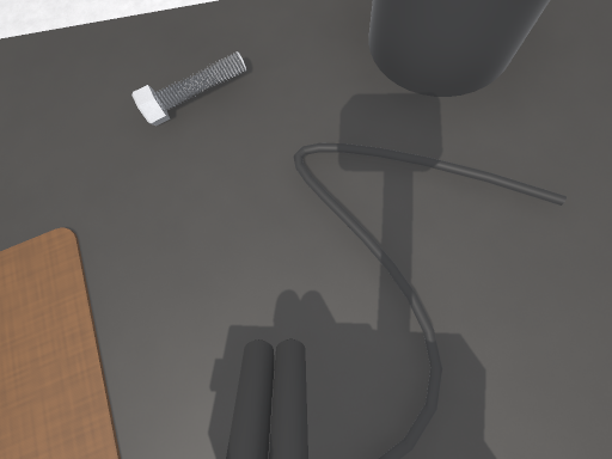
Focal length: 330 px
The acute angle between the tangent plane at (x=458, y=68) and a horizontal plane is 90°.
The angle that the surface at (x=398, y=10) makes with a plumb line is 0°.
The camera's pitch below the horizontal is 72°.
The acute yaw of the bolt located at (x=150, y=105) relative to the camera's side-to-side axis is 29°.
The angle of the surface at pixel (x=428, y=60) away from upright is 0°.
